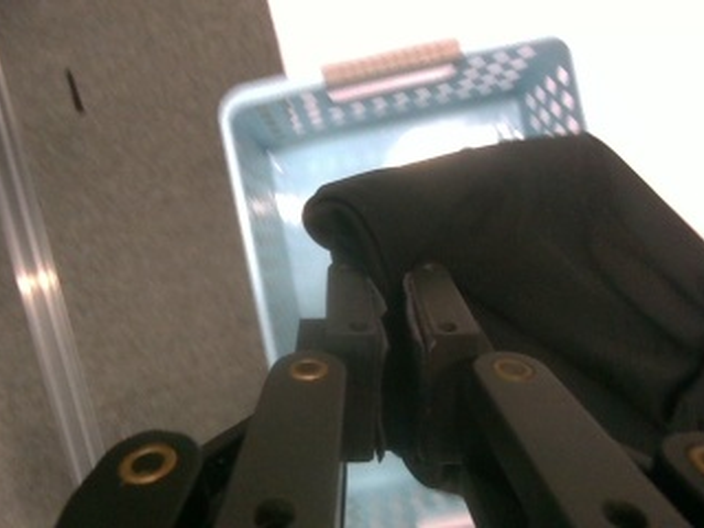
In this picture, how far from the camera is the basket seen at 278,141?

I'd say 335 millimeters.

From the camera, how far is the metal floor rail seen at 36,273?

Its depth is about 977 millimeters.

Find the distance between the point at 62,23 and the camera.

The depth is 989 millimeters.

